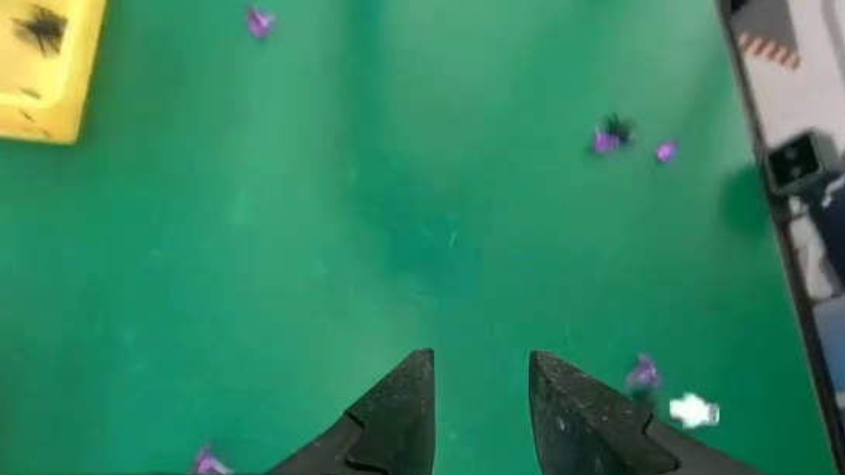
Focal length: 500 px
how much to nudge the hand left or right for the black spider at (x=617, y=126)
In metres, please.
right 0.141 meters
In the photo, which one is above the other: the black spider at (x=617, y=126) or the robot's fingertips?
the black spider at (x=617, y=126)
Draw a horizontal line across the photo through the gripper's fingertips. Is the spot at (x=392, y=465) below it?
yes
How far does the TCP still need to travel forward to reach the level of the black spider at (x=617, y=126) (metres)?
0.348 meters
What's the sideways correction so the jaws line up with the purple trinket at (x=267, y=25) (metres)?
left 0.132 meters
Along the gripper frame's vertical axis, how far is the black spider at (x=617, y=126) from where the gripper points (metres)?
up 0.036 meters
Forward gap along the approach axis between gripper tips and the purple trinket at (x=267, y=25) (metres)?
0.297 meters
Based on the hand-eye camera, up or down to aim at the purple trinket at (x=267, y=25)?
up
